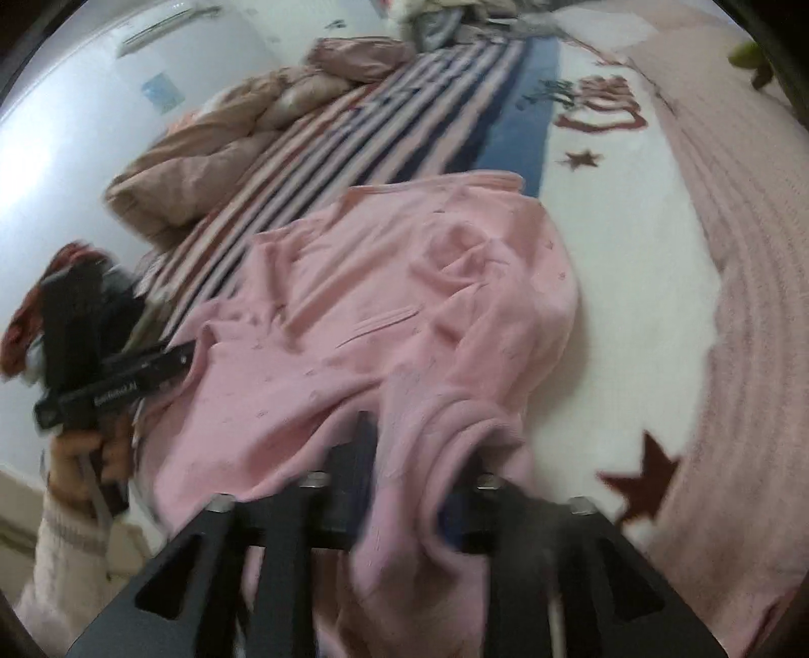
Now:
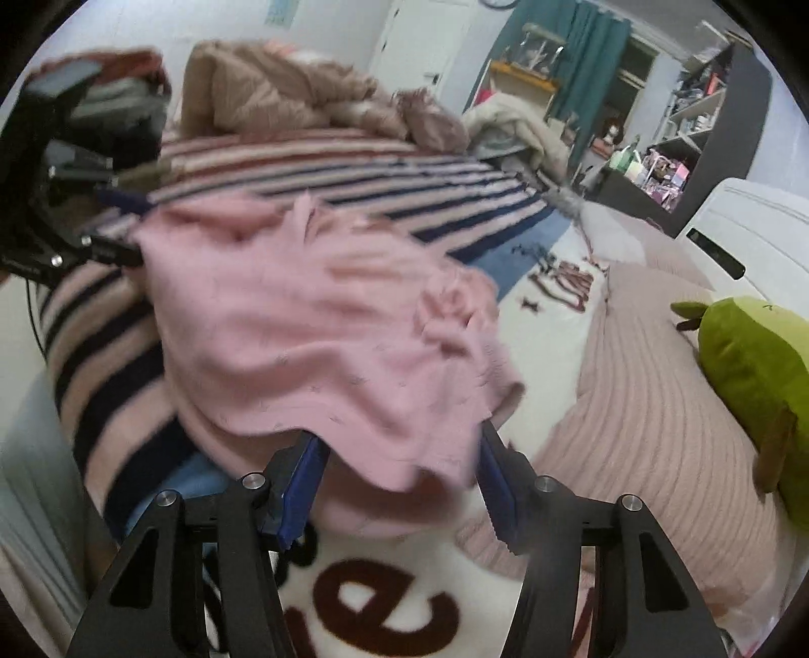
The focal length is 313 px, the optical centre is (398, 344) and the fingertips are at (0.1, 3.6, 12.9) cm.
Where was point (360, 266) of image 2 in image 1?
[344, 271]
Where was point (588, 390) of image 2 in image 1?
[730, 257]
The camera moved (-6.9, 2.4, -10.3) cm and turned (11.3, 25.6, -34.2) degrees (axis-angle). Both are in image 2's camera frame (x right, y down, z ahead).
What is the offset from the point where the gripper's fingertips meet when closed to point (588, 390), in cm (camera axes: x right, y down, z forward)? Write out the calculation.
Same point in image 1: (730, 257)
Lens distortion: too large to triangulate
Depth by eye ~ 24.9 cm
Right of the camera ~ 17.6 cm
Down from the camera ~ 4.3 cm
Offset = (right, down, depth) - fingertips = (17.6, 4.3, 24.9) - (0.1, 3.6, 12.9) = (17.5, 0.7, 12.0) cm
Between the fingers? no
